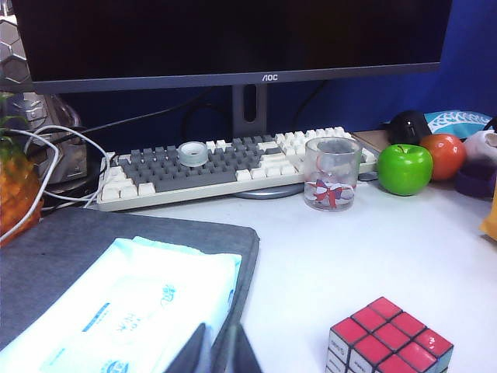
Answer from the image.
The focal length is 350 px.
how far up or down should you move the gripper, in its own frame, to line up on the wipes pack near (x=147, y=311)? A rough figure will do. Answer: The gripper should go 4 in down.
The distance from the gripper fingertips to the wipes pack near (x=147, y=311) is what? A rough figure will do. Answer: Around 7 in to the wipes pack near (x=147, y=311).
